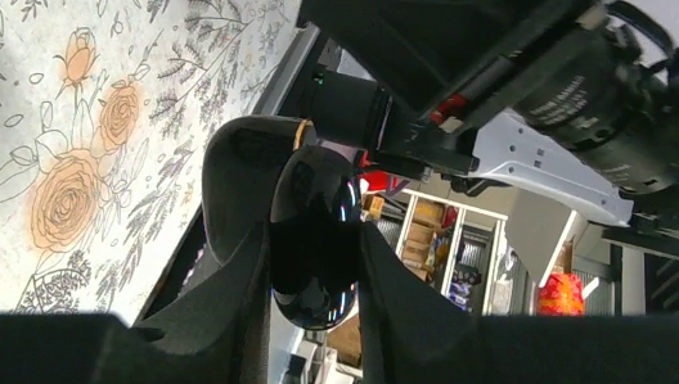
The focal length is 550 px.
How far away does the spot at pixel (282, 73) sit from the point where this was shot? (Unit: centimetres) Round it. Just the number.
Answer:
43
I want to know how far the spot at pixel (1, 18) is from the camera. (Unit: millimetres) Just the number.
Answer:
153
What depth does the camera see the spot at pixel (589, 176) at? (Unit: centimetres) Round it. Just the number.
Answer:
49
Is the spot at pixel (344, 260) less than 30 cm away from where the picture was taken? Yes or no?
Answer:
yes
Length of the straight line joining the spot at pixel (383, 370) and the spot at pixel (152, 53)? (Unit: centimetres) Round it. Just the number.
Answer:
19
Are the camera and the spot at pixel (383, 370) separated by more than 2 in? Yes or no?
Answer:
yes
